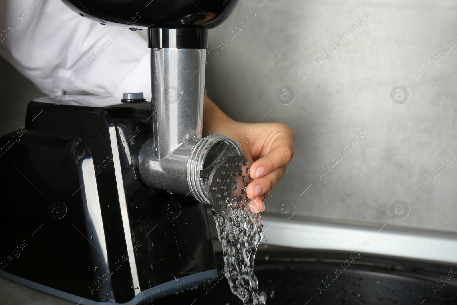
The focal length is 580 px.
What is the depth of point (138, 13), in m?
0.50
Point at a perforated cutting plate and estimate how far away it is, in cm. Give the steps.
Pixel: (229, 182)
Edge pixels: (215, 210), (243, 156)
Span in pixels = √((243 − 215)² + (210 − 156)²) = 61 px
Actual span ≈ 5.7 cm
Distance from the camera = focal length × actual span ÷ span in pixels = 580 × 5.7 ÷ 61 = 54.2 cm
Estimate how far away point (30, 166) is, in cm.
61.4
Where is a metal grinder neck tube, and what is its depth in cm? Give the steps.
Pixel: (181, 117)
Edge pixels: (175, 29), (185, 194)
Span in pixels = √((185 − 175)² + (194 − 29)²) = 165 px
Actual span ≈ 15.8 cm
Distance from the camera = focal length × actual span ÷ span in pixels = 580 × 15.8 ÷ 165 = 55.5 cm
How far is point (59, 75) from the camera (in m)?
0.79
